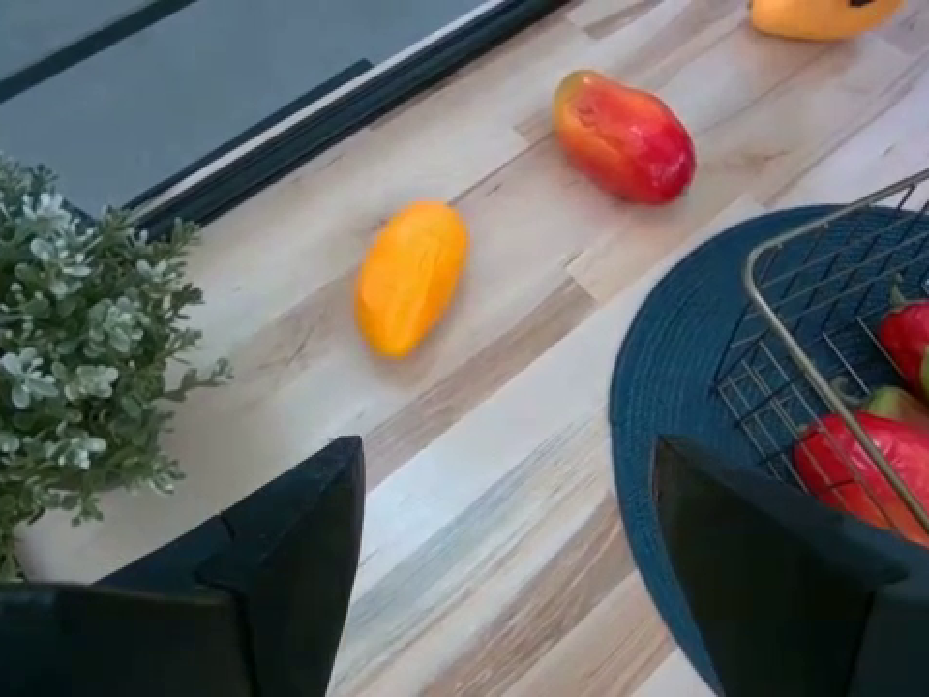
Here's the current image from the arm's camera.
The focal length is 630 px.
If someone pokes the left side of the orange pepper at (415, 258) from the camera's perspective, does it slide closer or farther with respect to the bushy potted plant at (6, 332)?
Answer:
farther
After exchanging the positions of the orange pepper at (415, 258) and the bushy potted plant at (6, 332), would the camera see the bushy potted plant at (6, 332) as the nearer of the two?
Answer:
no
Suppose the bushy potted plant at (6, 332) is to be moved into the orange pepper at (415, 258)'s column of the photo. Is the needed shift toward the right?
Answer:
yes
